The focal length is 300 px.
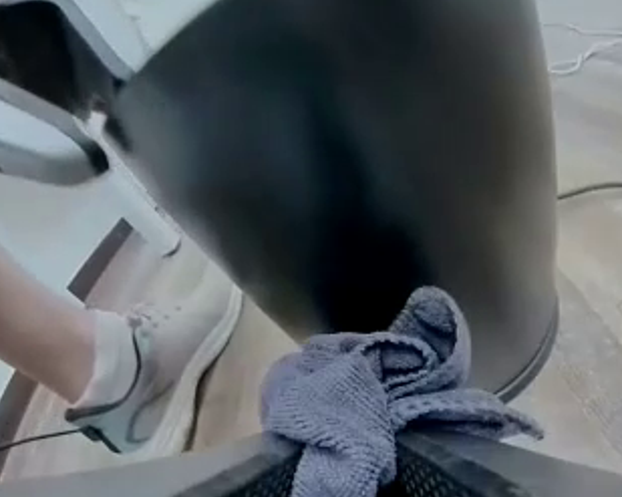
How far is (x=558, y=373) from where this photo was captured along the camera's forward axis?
0.161 meters

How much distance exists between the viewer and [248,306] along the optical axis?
0.429m

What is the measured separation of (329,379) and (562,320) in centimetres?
21.3

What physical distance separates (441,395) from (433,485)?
0.030 metres

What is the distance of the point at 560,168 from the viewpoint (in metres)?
0.301

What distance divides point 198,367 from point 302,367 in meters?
0.311

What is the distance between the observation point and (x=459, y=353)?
8.9 cm

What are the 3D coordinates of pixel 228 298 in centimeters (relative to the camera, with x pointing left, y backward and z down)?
(12.0, -43.3, 7.1)

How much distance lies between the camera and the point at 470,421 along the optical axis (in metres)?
0.083

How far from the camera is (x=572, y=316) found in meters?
0.182

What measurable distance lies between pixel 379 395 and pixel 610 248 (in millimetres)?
277

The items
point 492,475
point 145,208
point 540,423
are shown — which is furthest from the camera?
point 145,208

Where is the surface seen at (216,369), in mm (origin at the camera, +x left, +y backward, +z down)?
(124, -367, 152)

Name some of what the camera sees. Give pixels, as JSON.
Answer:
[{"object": "cloth", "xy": [379, 379]}, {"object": "trash bin", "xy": [359, 107]}]

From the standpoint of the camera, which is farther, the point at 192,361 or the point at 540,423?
the point at 192,361

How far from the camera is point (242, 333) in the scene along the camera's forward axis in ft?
1.290

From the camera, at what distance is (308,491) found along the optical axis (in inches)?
2.76

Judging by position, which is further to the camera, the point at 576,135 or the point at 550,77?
the point at 550,77
